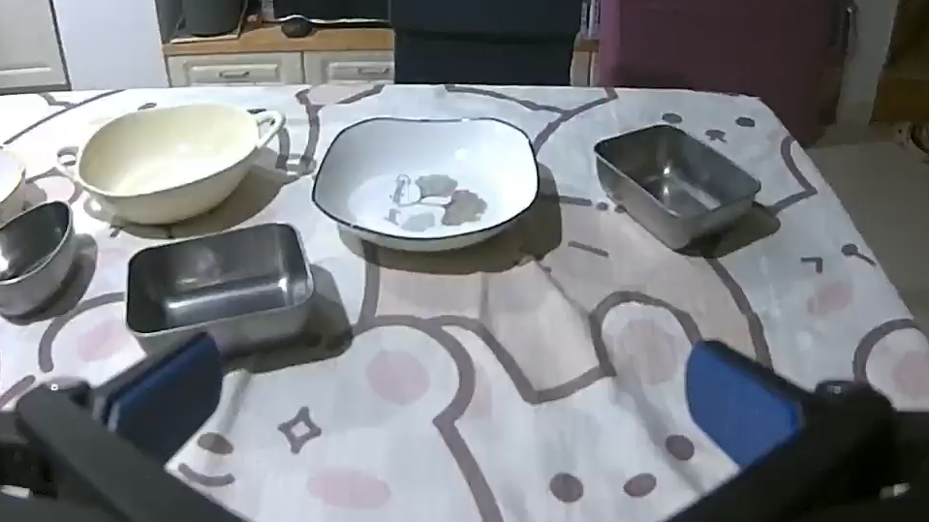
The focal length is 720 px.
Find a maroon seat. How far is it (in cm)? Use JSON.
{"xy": [710, 2], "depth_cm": 199.4}
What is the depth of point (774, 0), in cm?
201.4
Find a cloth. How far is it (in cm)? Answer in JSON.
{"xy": [501, 387], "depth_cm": 45.9}
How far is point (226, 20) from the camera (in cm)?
238.0
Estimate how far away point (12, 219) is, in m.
0.594
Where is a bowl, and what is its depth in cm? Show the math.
Location: (415, 186)
Edges: (314, 184), (538, 184)
Size in the image = 538 − 314 = 224 px
True size ≈ 19.3 cm
Distance from the camera = focal length × true size ÷ size in the image = 720 × 19.3 ÷ 224 = 62.0 cm
